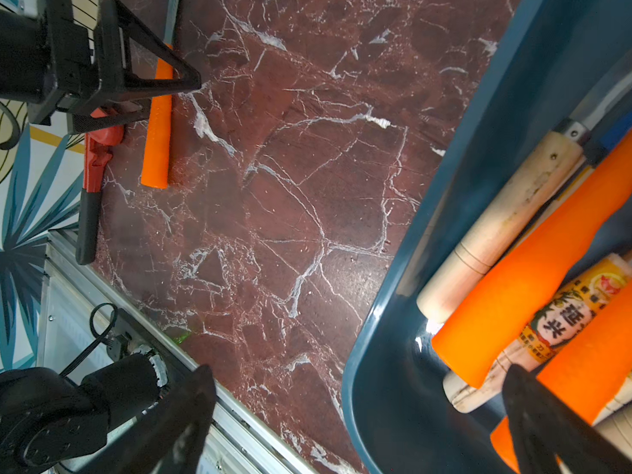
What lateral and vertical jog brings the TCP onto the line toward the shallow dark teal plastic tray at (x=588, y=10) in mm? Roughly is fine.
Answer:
123 to the right, 110 up
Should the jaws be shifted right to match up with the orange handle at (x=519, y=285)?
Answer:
Yes.
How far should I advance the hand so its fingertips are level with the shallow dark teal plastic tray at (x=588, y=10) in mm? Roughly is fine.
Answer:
122
